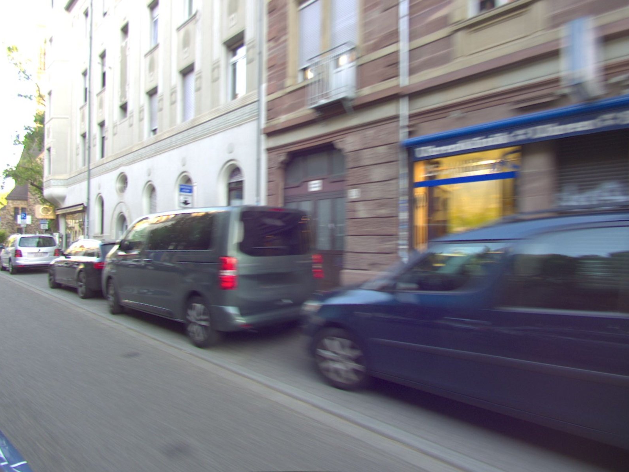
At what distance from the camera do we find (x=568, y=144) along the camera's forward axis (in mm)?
6010

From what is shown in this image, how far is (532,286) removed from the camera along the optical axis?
281 cm

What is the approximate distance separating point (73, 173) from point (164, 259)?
21.8 m

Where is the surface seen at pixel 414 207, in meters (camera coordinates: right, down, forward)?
(1.88, -0.52, 7.53)

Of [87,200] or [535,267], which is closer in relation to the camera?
[535,267]

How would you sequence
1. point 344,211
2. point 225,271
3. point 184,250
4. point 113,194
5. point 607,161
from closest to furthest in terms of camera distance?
point 225,271 → point 184,250 → point 607,161 → point 344,211 → point 113,194

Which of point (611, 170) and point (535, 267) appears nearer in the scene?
point (535, 267)

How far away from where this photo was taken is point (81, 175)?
22054mm

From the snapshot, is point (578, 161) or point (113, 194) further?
point (113, 194)

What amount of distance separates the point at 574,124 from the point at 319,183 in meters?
5.11

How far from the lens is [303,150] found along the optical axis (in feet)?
32.2

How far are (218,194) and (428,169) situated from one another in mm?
7058

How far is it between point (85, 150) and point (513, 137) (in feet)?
78.3

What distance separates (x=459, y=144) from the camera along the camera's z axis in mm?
6727

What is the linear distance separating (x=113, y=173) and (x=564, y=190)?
1863cm

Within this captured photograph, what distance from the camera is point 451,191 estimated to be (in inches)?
303

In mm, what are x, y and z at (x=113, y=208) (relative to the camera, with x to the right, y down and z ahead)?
(-9682, -1289, 18502)

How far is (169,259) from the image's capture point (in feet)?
18.6

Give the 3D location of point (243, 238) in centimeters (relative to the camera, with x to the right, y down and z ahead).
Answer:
(-91, 3, 491)

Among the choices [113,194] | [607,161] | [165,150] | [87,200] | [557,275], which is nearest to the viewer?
[557,275]

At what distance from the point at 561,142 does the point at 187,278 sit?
5.85 m

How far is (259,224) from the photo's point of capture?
207 inches

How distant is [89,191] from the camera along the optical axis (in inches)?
831
